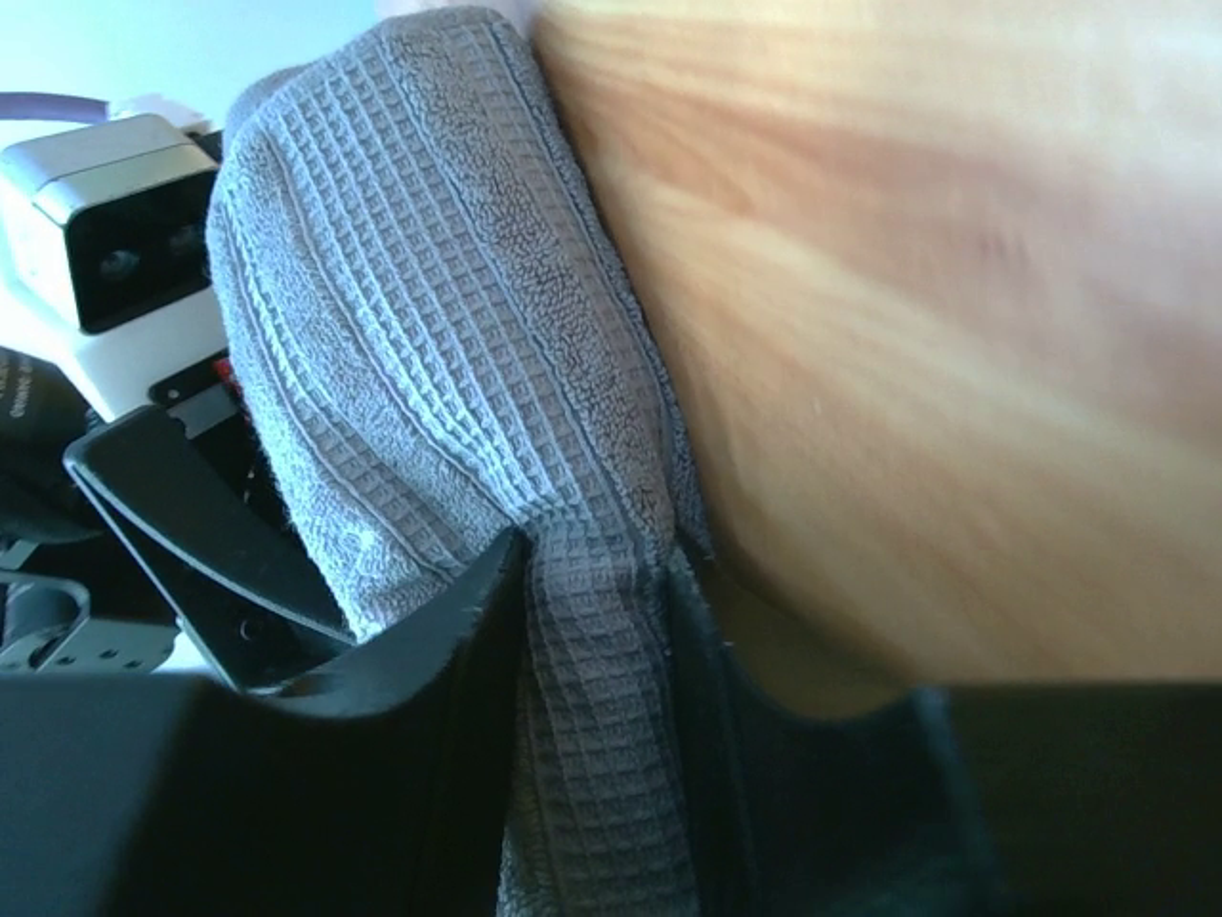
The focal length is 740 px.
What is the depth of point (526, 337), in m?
0.132
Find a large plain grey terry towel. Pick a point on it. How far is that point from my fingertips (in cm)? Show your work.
Where the fingertips would meet: at (597, 556), depth ≈ 14.9 cm
Large plain grey terry towel: at (447, 363), depth ≈ 13.3 cm
Forward = object depth - fingertip depth = 13.3 - 14.9 = -1.6 cm
Right of the fingertips ≈ -2.7 cm
Down from the fingertips ≈ -3.7 cm
Straight-line distance = √(forward² + right² + down²) = √((-1.6)² + (-2.7)² + (-3.7)²) = 4.9 cm
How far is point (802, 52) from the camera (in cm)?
7.5
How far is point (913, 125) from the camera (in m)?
0.063
